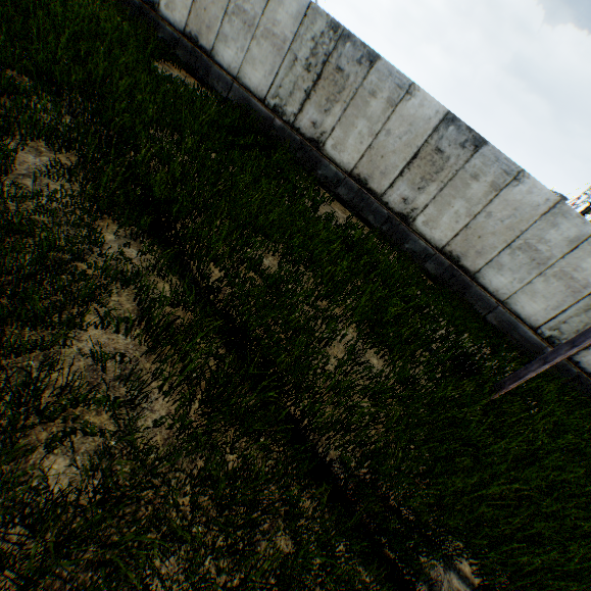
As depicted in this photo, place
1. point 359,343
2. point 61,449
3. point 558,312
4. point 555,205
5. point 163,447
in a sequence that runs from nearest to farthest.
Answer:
point 61,449 → point 163,447 → point 359,343 → point 555,205 → point 558,312

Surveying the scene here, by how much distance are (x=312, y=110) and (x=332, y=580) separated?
1085 cm

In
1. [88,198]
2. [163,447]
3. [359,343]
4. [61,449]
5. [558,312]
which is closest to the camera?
[61,449]

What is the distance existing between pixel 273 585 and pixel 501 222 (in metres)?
9.68

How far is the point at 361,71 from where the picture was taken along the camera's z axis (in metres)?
9.04

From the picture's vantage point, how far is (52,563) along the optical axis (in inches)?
78.3

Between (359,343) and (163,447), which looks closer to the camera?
(163,447)

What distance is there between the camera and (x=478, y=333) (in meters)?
8.82

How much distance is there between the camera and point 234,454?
330 centimetres

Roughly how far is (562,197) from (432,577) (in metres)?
76.3

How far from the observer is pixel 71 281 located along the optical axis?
359 centimetres

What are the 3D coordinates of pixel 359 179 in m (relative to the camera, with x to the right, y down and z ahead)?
(2.03, -3.66, 10.13)

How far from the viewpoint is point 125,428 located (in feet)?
9.13

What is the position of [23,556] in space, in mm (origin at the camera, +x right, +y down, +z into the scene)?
(-1709, 1647, 2142)

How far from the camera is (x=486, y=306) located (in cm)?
987

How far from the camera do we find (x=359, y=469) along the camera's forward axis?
12.9 ft

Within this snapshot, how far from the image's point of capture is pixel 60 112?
5443 millimetres

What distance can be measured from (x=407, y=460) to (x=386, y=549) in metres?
0.96

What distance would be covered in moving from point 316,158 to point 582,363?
33.1 ft

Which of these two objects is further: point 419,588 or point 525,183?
point 525,183

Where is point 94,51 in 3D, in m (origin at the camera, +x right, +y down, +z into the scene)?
(-4.86, -5.93, 8.00)

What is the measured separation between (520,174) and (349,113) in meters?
4.97

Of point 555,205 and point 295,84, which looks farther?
point 295,84
